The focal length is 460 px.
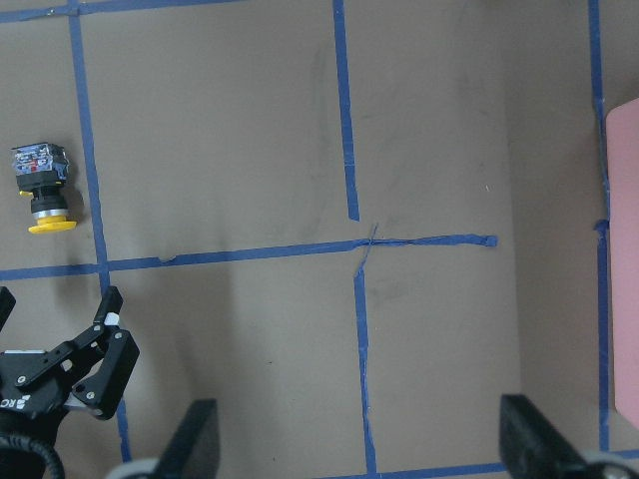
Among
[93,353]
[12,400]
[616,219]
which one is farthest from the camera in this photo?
[616,219]

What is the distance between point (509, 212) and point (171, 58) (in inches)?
13.64

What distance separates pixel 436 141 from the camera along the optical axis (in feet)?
1.42

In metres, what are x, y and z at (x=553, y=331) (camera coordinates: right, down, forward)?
(0.228, 0.089, 0.453)

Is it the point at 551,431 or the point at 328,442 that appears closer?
the point at 551,431

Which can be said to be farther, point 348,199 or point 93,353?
point 348,199

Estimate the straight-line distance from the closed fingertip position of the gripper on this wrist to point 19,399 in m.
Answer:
0.26

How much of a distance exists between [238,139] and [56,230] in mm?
189

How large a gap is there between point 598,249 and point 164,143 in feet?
1.40

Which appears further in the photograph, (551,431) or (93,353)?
(93,353)

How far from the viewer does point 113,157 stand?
17.05 inches

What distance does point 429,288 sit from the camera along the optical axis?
0.45m

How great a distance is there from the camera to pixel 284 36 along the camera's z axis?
0.42 metres

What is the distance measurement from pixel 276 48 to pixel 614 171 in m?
0.33

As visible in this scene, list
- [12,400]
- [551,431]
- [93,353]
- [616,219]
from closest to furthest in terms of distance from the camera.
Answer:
[551,431]
[12,400]
[93,353]
[616,219]

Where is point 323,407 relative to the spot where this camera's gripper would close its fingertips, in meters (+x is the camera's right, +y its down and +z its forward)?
(-0.009, 0.107, 0.298)

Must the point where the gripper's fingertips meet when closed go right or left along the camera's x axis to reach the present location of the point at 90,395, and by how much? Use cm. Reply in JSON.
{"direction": "left", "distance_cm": 17.0}

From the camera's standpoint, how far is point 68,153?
1.419ft

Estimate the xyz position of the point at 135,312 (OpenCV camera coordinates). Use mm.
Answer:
(-179, 69, 447)

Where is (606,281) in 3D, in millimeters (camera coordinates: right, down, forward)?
(277, 39, 447)

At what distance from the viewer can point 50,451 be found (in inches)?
11.88

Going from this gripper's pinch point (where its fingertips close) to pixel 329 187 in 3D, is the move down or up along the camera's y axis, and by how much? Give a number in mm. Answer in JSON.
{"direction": "up", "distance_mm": 109}

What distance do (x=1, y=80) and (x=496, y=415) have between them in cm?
57.1

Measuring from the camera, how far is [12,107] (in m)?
0.43

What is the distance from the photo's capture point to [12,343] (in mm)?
450

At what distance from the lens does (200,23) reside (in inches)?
16.57

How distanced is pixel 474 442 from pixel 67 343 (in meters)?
0.38
